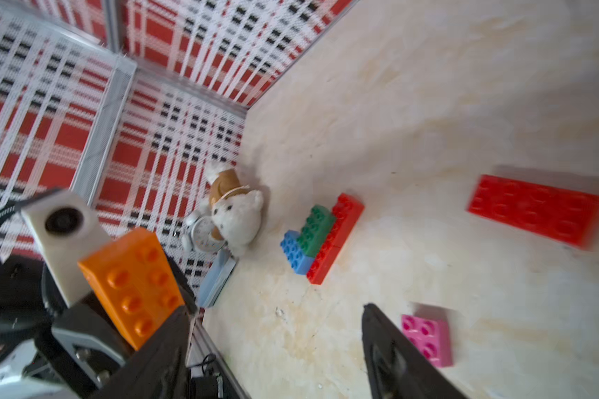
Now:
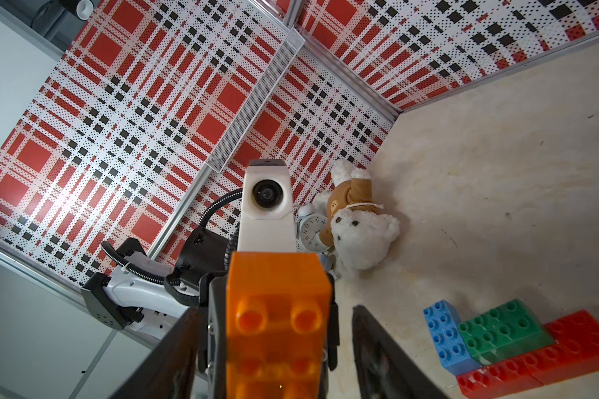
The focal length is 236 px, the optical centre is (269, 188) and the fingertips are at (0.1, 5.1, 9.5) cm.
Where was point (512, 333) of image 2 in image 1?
[316, 225]
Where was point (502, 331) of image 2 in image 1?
[312, 227]
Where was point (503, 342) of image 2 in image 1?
[315, 234]
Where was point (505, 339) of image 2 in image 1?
[315, 231]
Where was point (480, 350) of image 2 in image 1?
[307, 248]
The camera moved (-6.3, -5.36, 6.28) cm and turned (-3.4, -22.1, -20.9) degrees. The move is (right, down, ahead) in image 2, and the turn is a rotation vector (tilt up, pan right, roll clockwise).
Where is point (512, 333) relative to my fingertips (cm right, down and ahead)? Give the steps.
Match in image 1: (316, 225)
Lens distortion: small
Without the rotation = (316, 225) rotated by (3.4, 22.1, 20.9) degrees = (403, 250)
Parallax in x = 403 - 512 = -109 px
Pixels from centre = 403 - 269 = 134 px
Depth = (focal length · move right - pixels from centre · move ahead) / parallax = (236 · (-6.3) - 134 · 6.28) / (-109) = (-1486.8 - 841.52) / (-109) = -2328.32 / (-109) = 21.4 cm
Right of the camera ≈ 22.1 cm
Down from the camera ≈ 12.4 cm
From the fingertips = (right, down, depth) - fingertips = (22.1, 12.4, 21.4) - (0.1, 5.1, 9.5) = (22.0, 7.3, 11.9) cm
Between the fingers? no
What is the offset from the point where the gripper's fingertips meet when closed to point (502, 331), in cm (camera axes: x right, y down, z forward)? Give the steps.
Match in image 1: (312, 227)
Lens distortion: small
Without the rotation = (312, 227) rotated by (3.4, 22.1, 20.9) degrees = (397, 250)
Parallax in x = 397 - 502 = -105 px
Pixels from centre = 397 - 269 = 128 px
Depth = (focal length · move right - pixels from centre · move ahead) / parallax = (236 · (-6.3) - 128 · 6.28) / (-105) = (-1486.8 - 803.84) / (-105) = -2290.64 / (-105) = 21.8 cm
Right of the camera ≈ 21.6 cm
Down from the camera ≈ 12.4 cm
From the fingertips = (right, down, depth) - fingertips = (21.6, 12.4, 21.8) - (0.1, 5.1, 9.5) = (21.5, 7.3, 12.3) cm
Between the fingers? no
